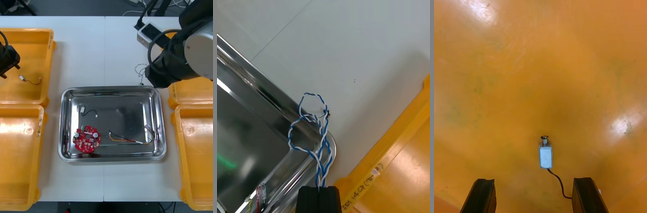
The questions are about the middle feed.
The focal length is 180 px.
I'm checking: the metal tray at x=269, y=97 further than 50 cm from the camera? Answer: no
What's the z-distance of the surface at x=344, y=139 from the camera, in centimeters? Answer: Its depth is about 29.3 cm.
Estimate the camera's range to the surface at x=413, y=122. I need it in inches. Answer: Roughly 9.3 in.
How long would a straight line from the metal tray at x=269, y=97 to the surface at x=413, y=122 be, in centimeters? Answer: Best guess: 20.8 cm.
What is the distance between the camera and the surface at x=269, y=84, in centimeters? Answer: Looks like 24.1 cm.
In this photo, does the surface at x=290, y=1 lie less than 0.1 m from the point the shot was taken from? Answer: no
